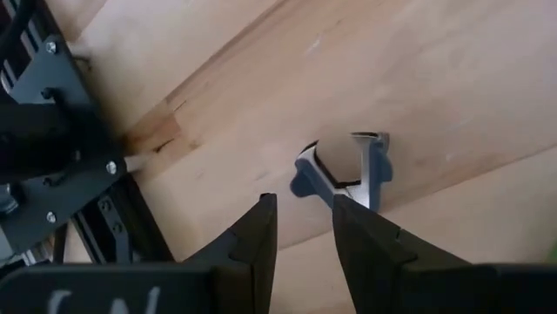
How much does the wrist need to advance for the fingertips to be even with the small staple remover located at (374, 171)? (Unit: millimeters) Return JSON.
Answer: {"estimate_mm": 42}
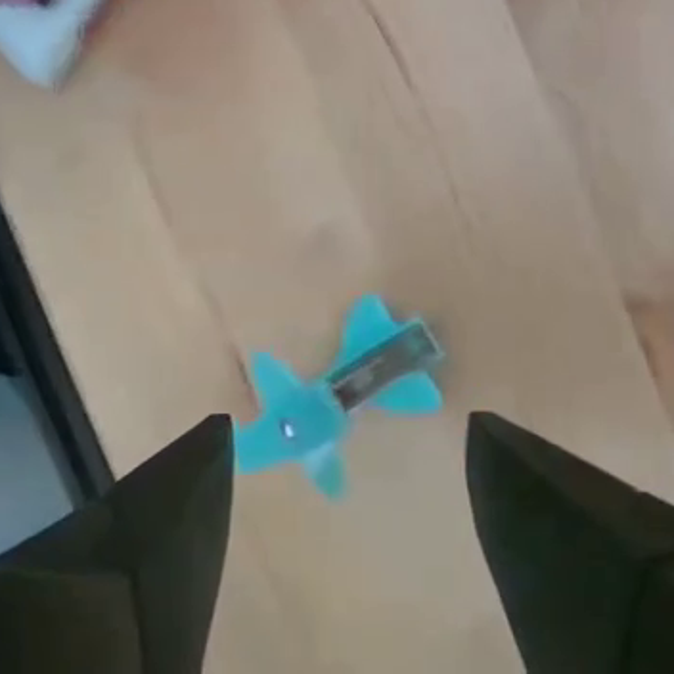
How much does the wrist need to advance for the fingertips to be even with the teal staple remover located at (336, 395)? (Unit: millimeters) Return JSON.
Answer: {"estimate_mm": 49}
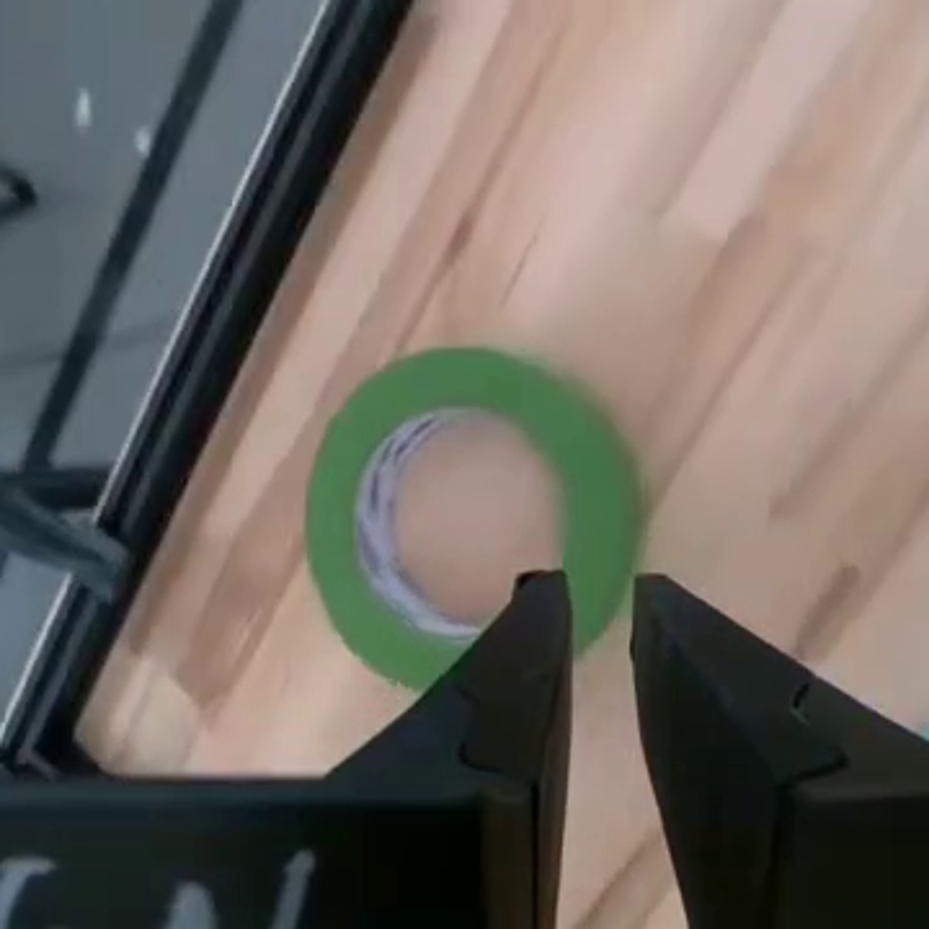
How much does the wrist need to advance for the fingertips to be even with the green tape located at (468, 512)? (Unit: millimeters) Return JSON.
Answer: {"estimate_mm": 191}
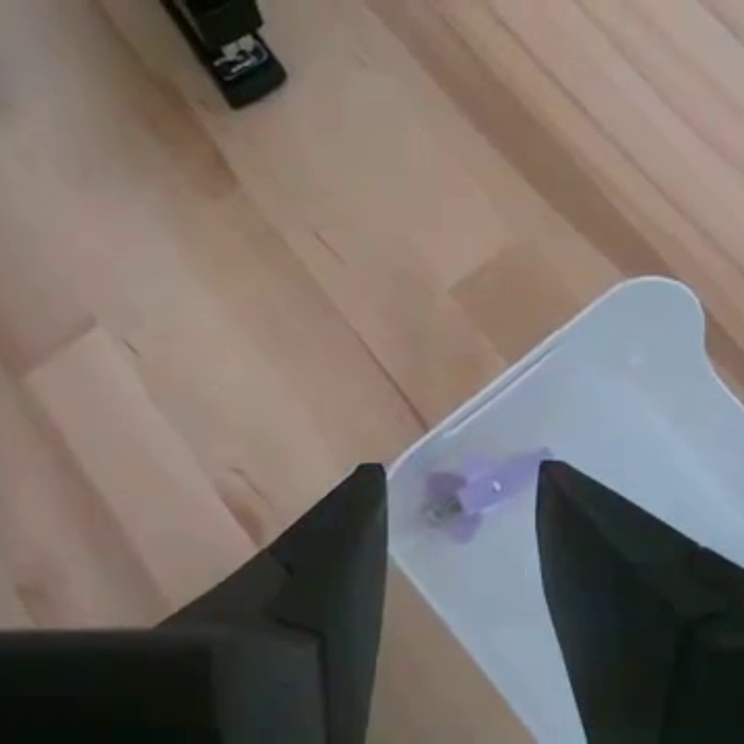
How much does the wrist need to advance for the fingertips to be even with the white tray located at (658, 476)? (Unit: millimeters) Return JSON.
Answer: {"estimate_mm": 168}
